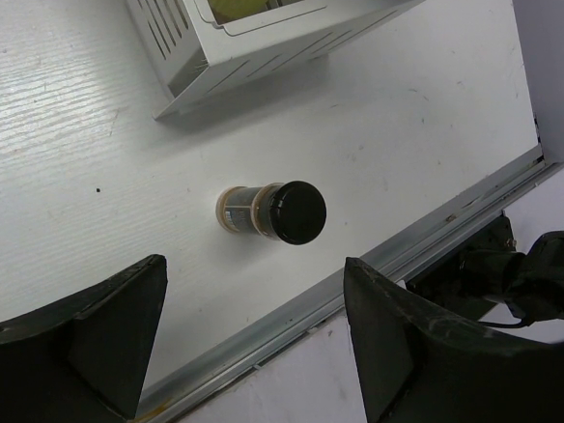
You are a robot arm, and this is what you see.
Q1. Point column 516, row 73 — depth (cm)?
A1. 53.9 centimeters

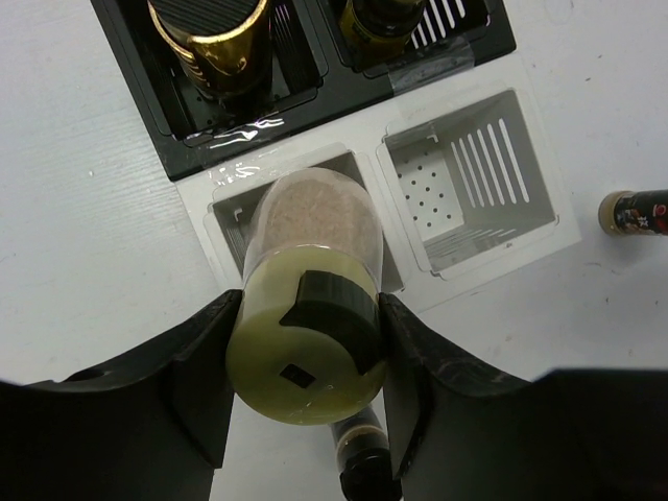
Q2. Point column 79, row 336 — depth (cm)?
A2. 31.8 centimeters

